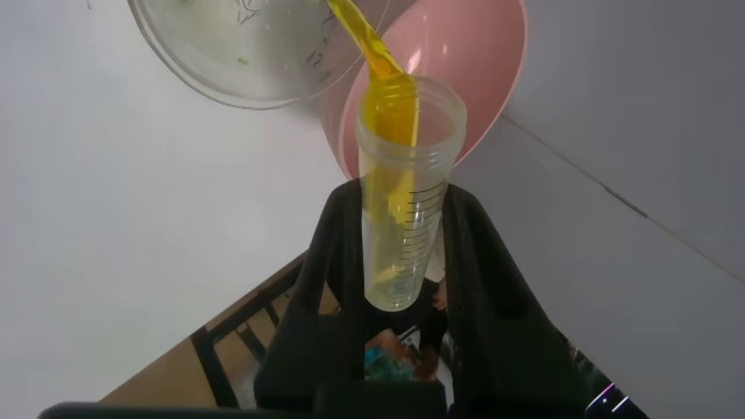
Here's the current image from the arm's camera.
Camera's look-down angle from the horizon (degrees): 31°
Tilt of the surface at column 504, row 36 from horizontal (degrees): 68°
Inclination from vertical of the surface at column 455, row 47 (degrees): 43°
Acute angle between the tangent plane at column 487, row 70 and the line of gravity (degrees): 23°
